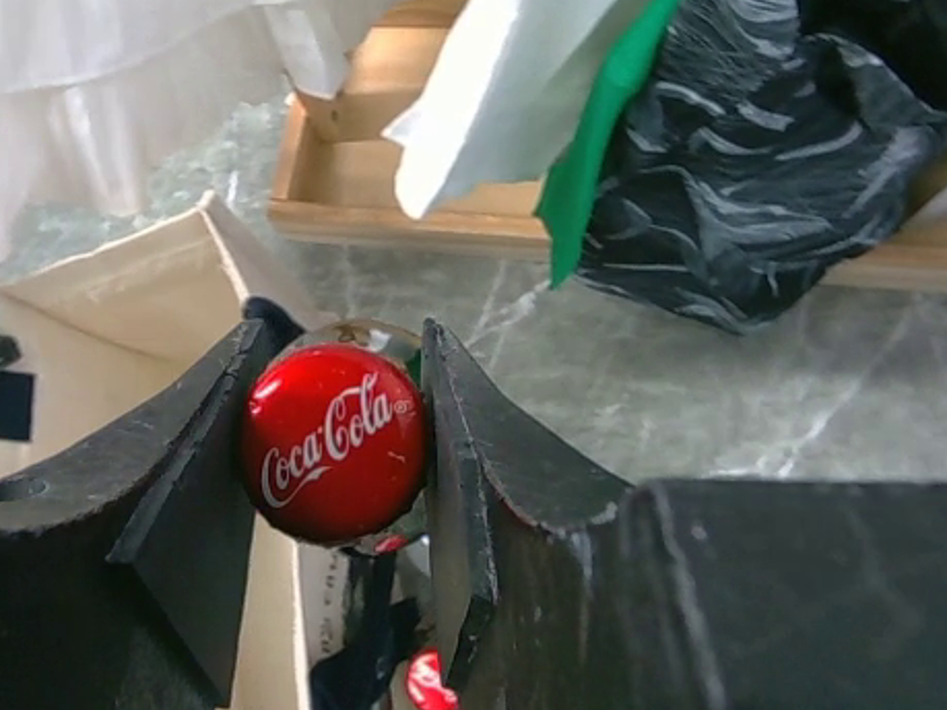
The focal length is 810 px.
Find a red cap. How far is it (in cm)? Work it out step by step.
Location: (351, 442)
Opposite edges: (242, 444), (426, 444)
Size in pixels = 426 - 242 = 184 px
Physical size ≈ 2.0 cm
Depth = focal length · physical size / size in pixels = 810 · 2.0 / 184 = 8.8 cm
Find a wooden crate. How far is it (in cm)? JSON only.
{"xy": [335, 199], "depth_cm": 71.1}
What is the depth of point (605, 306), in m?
0.632
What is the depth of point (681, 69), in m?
0.331
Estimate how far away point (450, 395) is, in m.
0.108
